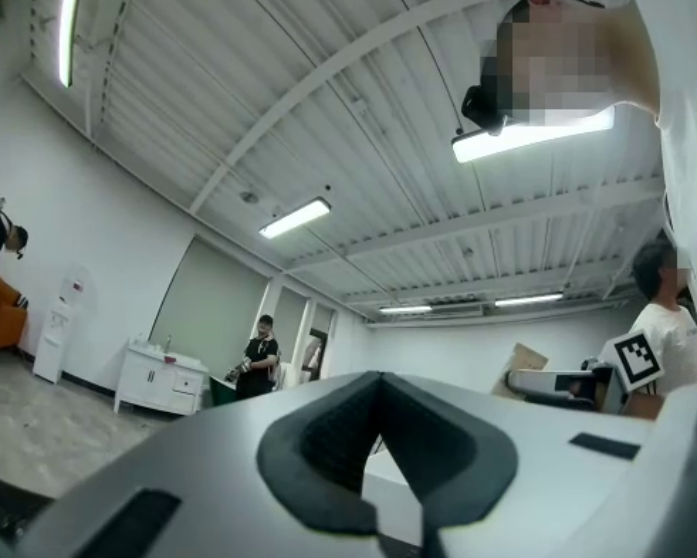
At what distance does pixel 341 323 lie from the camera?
16.806 ft

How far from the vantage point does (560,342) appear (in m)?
2.928

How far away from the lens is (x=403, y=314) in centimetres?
488.3

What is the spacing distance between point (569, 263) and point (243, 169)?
15.472 ft

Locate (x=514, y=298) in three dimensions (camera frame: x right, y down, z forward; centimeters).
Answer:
(274.7, 35.7, 293.8)

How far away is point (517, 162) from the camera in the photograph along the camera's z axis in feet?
4.548

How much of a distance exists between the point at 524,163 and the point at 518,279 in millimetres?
2218

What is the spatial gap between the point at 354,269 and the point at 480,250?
196.8cm

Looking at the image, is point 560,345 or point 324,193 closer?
point 324,193

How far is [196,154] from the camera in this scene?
1.987 m

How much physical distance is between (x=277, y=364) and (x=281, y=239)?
6.154ft

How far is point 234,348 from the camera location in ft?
11.171

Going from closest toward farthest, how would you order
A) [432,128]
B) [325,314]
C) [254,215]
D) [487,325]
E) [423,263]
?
[432,128]
[254,215]
[423,263]
[487,325]
[325,314]

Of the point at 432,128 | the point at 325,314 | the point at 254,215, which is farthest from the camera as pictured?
the point at 325,314

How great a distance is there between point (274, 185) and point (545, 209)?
2929mm

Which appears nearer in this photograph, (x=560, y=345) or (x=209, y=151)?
(x=209, y=151)

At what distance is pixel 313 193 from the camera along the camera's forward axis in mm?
2340

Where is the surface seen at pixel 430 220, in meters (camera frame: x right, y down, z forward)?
(0.963, -0.693, 2.353)

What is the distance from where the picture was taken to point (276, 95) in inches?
53.61

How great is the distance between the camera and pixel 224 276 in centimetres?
342.4

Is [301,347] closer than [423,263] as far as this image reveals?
No

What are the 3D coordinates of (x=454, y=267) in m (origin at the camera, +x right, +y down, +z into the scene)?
(1.700, -0.178, 3.163)

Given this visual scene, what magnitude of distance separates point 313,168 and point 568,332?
5225 millimetres
